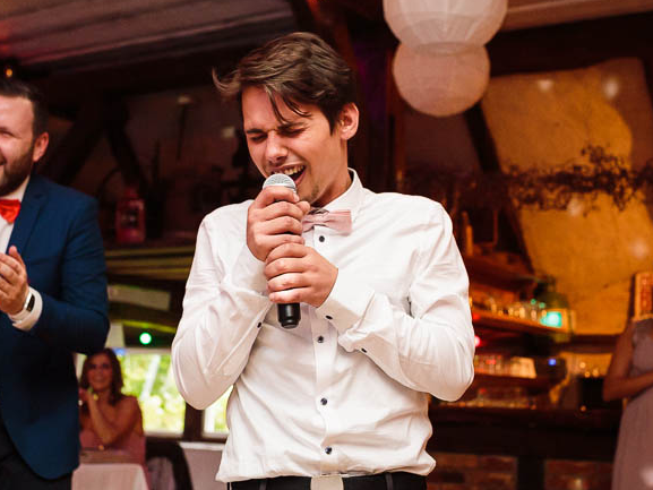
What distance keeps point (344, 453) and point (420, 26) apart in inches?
96.0

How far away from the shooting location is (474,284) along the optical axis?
7.56 m

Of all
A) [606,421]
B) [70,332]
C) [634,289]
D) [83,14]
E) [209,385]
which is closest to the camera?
[209,385]

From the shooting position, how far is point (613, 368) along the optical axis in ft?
16.2

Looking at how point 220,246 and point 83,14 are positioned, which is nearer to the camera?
point 220,246

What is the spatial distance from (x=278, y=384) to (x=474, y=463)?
4.06 m

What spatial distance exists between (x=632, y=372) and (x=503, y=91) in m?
3.76

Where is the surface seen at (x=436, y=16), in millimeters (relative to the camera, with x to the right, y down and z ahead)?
(388, -807, 3659)

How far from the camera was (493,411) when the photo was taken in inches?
215

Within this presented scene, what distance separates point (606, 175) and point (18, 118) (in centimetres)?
429

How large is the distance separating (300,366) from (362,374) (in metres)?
0.10

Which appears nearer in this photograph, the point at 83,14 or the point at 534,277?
the point at 83,14

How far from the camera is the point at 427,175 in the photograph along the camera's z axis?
6331mm

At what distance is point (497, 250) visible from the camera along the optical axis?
27.9ft

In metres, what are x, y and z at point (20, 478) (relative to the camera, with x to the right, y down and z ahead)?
(-0.71, 0.54, 2.43)

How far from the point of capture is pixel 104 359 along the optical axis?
6.10 meters

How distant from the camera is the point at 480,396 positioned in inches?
229

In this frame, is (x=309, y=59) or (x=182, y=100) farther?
(x=182, y=100)

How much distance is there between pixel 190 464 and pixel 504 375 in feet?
9.94

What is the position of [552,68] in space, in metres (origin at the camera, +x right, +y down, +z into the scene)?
(1.35, -1.05, 6.16)

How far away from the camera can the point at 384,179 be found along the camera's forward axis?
6.03m

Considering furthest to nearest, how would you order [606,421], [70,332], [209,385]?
[606,421] → [70,332] → [209,385]

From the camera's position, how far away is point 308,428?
1574mm
